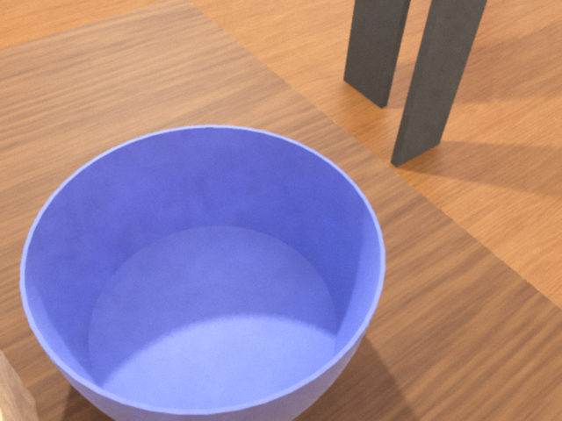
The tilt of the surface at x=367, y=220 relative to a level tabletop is 87°.
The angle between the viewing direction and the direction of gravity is 42°.
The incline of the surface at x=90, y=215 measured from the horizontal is 82°.
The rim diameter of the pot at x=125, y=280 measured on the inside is 252 mm.
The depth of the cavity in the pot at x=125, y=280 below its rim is 111 mm.
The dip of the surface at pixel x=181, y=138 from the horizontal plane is 88°.
